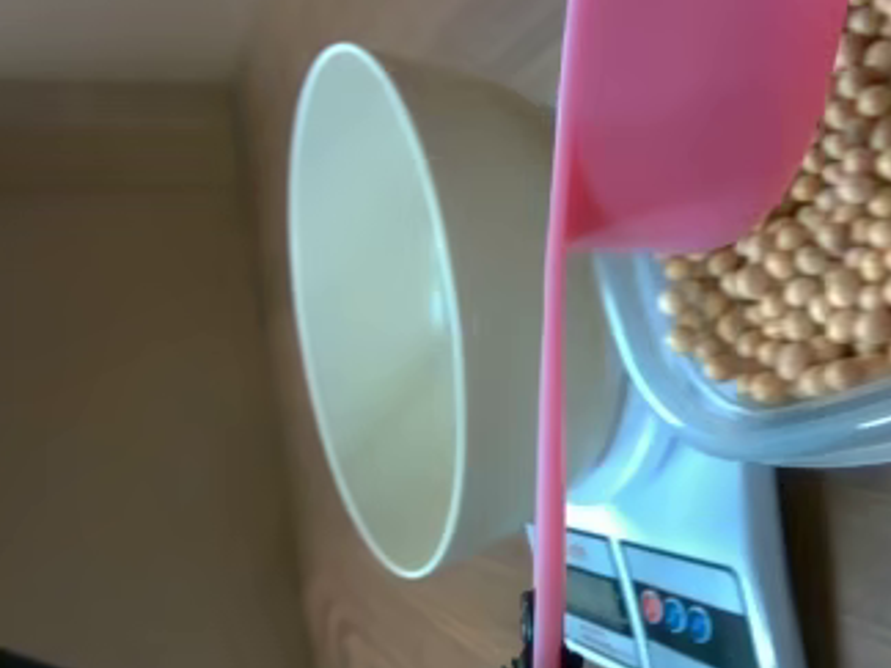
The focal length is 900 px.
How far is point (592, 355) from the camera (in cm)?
25.3
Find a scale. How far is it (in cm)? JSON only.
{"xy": [680, 595], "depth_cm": 29.5}
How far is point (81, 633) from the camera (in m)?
0.96
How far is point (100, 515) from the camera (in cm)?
96.7
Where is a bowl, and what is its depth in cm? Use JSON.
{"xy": [441, 133], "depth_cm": 22.8}
